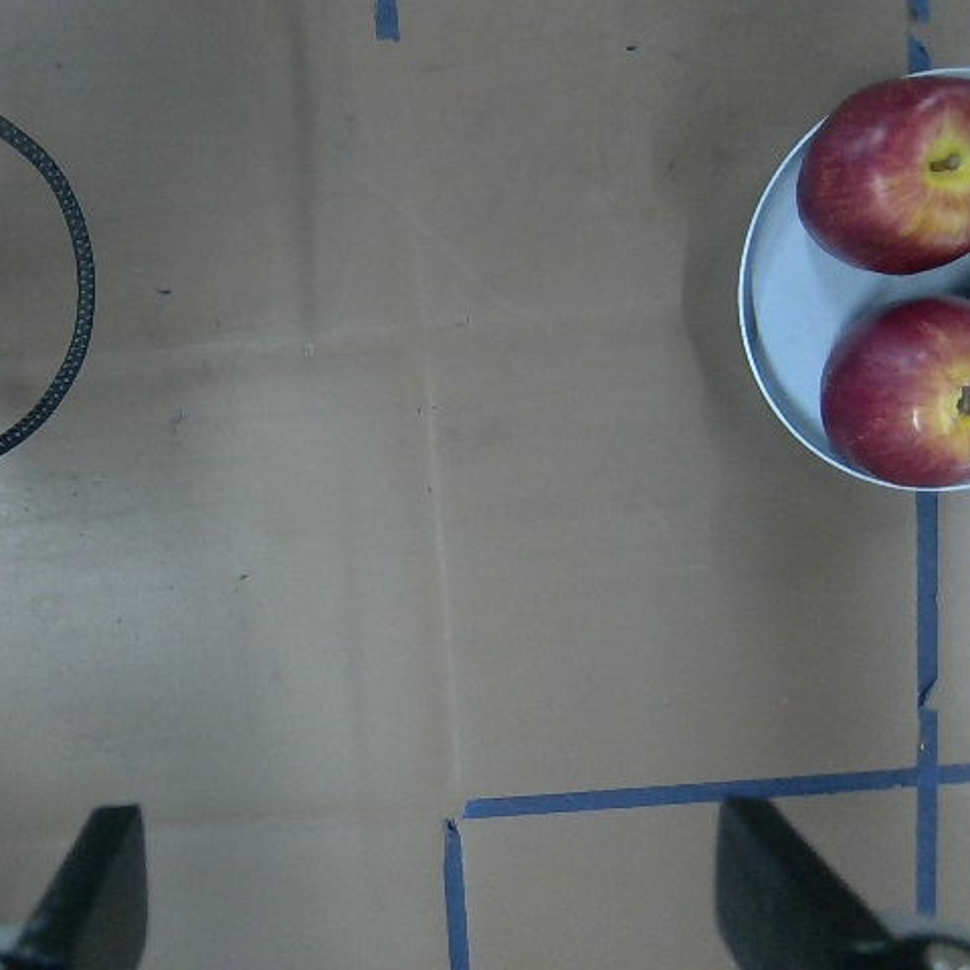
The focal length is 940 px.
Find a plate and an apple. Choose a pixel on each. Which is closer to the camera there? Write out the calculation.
Plate: at (803, 298), depth ≈ 42.7 cm
Apple: at (898, 186), depth ≈ 35.9 cm
Compare the depths: 35.9 < 42.7
Closer to the camera: apple
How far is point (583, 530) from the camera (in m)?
0.45
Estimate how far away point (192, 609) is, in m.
0.47
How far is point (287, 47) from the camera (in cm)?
42.7
